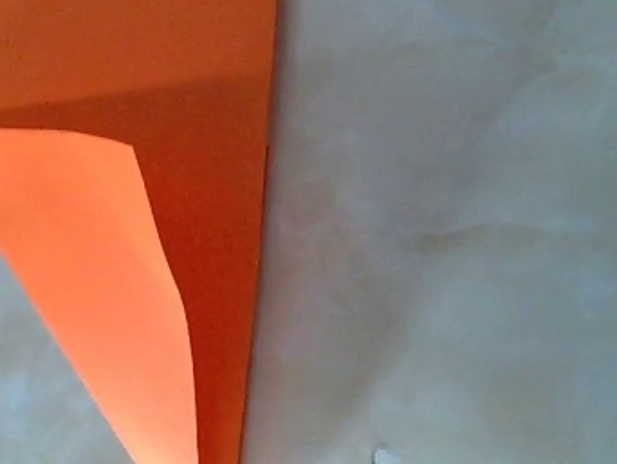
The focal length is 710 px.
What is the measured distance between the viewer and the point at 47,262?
16.3 cm

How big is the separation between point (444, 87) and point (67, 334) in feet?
0.33

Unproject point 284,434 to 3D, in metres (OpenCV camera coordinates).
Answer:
(-0.005, 0.043, 0.151)

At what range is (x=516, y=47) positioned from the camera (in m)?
0.14

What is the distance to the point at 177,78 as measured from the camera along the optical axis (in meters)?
0.17

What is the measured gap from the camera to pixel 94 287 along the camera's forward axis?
15.6cm

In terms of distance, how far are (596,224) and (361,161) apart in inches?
1.78

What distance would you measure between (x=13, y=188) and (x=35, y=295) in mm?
27

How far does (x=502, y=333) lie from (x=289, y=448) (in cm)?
5.0

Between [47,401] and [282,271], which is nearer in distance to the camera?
[282,271]

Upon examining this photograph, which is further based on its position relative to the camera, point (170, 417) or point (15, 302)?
point (15, 302)

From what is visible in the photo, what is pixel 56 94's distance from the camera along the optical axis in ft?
0.57

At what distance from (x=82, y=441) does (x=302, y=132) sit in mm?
97

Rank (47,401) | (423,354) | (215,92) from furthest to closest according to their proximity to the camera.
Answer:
1. (47,401)
2. (215,92)
3. (423,354)

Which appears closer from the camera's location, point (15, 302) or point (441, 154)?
point (441, 154)

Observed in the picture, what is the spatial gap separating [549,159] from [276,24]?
66mm

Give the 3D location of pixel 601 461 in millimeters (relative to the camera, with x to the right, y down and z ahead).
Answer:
(48, 38, 125)

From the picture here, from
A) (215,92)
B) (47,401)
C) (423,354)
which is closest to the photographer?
(423,354)

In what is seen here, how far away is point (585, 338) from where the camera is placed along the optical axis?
128mm

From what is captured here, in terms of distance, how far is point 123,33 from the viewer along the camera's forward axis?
17.2 centimetres

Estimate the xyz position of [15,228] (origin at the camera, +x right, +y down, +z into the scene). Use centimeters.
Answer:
(-7.2, -0.1, 16.6)

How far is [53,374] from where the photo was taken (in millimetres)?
183

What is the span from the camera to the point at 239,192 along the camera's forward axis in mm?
158
